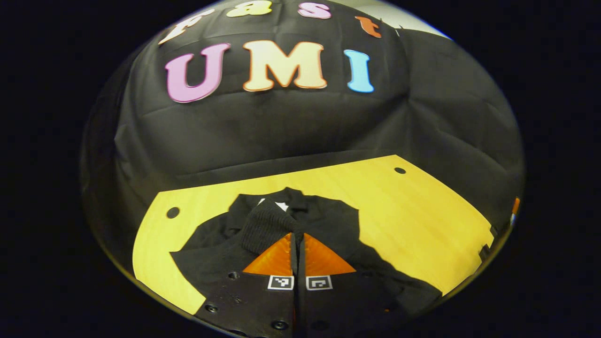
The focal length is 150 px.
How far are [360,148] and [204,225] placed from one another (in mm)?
733

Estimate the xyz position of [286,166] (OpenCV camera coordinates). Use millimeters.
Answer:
(-62, -19, 668)

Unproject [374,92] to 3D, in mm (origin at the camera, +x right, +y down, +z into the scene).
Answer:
(356, -425, 552)

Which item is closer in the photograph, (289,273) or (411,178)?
(289,273)

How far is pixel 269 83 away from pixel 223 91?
0.177 metres

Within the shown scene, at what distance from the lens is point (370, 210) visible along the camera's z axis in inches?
12.60

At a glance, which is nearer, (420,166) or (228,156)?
(228,156)

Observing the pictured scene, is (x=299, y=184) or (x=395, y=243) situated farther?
(x=299, y=184)

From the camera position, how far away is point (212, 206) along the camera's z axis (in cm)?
33.0

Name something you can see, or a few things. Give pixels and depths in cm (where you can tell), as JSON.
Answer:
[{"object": "white tag", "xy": [281, 204]}, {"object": "black garment", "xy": [328, 221]}, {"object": "yellow wooden table", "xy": [413, 215], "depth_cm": 28.2}]

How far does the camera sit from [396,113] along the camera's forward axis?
0.646 m

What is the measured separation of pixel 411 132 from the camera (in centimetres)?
65.5

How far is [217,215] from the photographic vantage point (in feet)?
0.956

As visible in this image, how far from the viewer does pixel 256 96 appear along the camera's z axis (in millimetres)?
471

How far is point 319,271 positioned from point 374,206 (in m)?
0.317

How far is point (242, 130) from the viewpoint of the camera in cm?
52.7

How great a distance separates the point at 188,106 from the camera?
39.9cm

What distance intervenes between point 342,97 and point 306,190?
0.465 m
